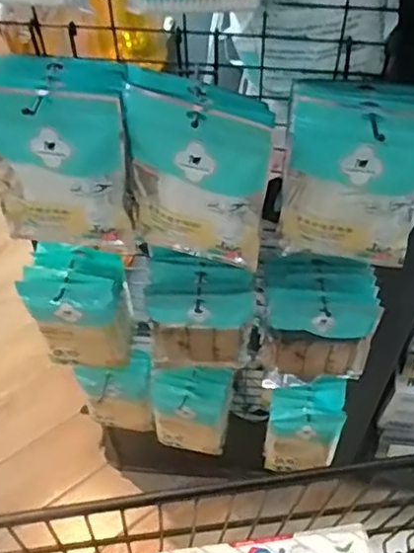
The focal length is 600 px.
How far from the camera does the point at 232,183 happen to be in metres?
0.53

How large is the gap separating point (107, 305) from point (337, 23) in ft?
1.27

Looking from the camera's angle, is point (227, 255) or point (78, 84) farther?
point (227, 255)

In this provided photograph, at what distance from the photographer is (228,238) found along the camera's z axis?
577 mm

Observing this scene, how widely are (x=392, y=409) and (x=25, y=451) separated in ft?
2.75

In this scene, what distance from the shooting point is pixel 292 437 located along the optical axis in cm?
89.0

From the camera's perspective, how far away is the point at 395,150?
515 millimetres

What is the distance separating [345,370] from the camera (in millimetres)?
748

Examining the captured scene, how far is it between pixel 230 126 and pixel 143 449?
0.95m

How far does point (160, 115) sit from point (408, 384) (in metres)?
0.71

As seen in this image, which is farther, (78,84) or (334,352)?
(334,352)

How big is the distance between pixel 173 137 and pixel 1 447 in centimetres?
111.5

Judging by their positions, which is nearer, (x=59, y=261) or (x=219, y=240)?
(x=219, y=240)

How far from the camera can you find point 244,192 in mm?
536

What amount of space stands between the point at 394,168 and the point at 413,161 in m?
0.02

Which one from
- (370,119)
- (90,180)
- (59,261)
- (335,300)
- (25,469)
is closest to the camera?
(370,119)

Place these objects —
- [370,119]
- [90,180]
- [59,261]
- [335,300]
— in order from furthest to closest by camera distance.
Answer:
1. [59,261]
2. [335,300]
3. [90,180]
4. [370,119]

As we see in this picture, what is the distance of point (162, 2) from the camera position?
444mm

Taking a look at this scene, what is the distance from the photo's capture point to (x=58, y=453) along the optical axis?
1382 millimetres

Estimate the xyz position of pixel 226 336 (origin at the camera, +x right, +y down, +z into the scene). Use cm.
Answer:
(2.4, 7.3, 73.1)

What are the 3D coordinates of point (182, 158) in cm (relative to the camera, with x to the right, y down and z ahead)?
(-2.0, -10.2, 53.0)

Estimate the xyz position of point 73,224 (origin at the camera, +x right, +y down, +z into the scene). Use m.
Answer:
(-0.130, -0.050, 0.601)

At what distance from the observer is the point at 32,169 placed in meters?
0.57
